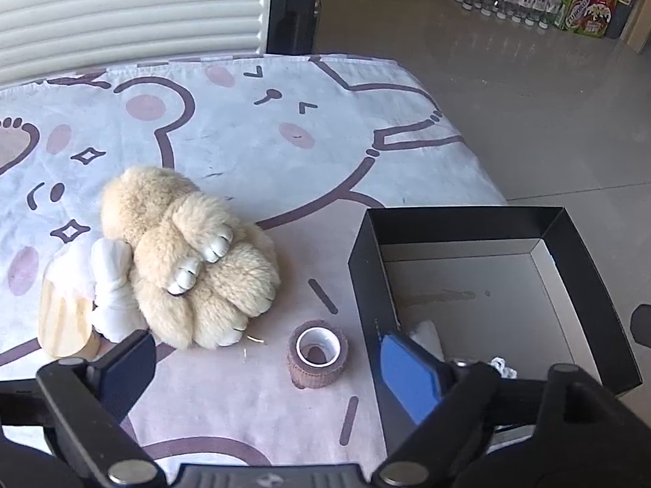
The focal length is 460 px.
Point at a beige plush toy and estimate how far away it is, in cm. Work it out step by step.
Position in the image: (202, 272)
Endpoints: (153, 167), (237, 341)
Apparent size = √((237 - 153)² + (341 - 167)²) = 193 px
True size ≈ 14.0 cm
Distance from the camera = focal length · true size / apparent size = 460 · 14.0 / 193 = 33.4 cm
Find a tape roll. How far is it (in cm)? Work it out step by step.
Position in the image: (316, 348)
Endpoints: (317, 320), (317, 388)
Apparent size = 388 - 320 = 68 px
True size ≈ 4.8 cm
Distance from the camera = focal length · true size / apparent size = 460 · 4.8 / 68 = 32.5 cm
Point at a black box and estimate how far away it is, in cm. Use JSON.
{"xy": [439, 264], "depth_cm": 38.4}
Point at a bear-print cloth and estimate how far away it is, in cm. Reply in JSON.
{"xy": [0, 178], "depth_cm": 42.5}
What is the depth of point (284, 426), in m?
0.296
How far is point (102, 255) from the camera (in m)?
0.305
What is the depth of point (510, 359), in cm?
33.2
